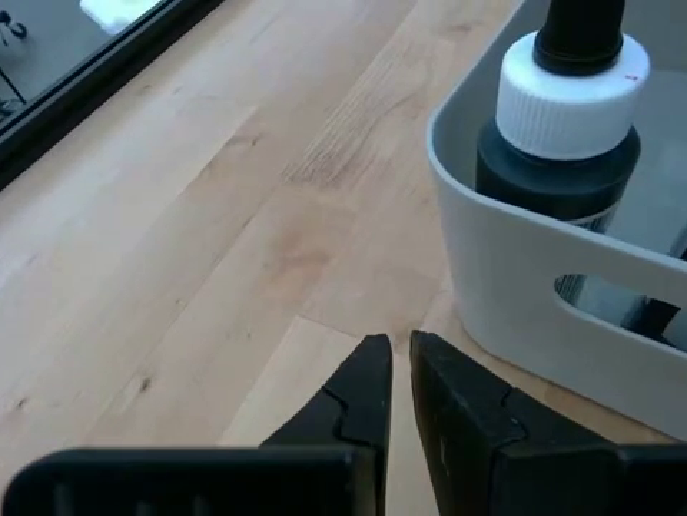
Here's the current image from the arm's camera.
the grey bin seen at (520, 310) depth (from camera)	0.120 metres
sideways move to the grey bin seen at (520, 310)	Right by 0.033 metres
